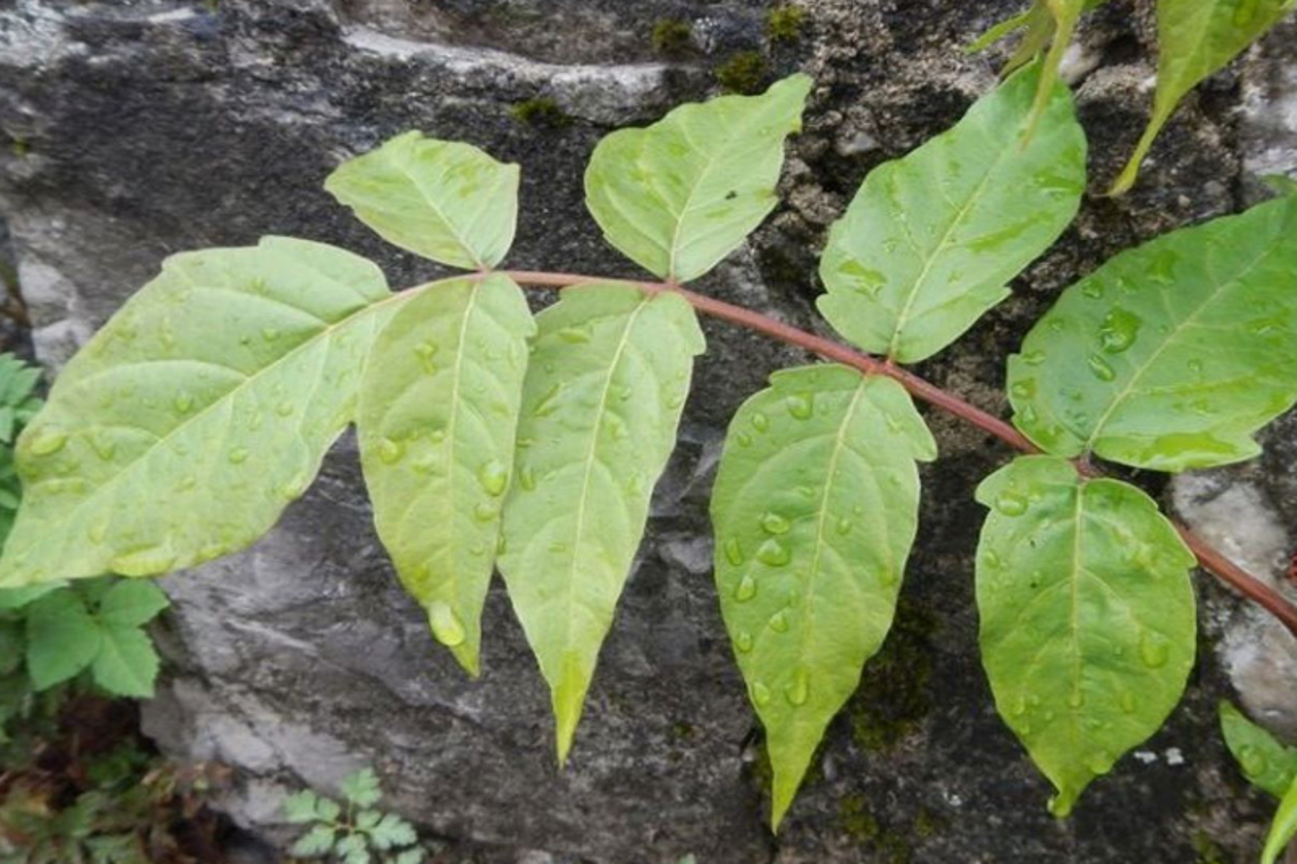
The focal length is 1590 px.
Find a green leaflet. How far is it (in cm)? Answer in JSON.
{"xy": [590, 469], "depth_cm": 28.4}
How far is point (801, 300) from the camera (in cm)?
37.6
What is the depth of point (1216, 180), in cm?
32.8
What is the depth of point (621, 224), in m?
0.31
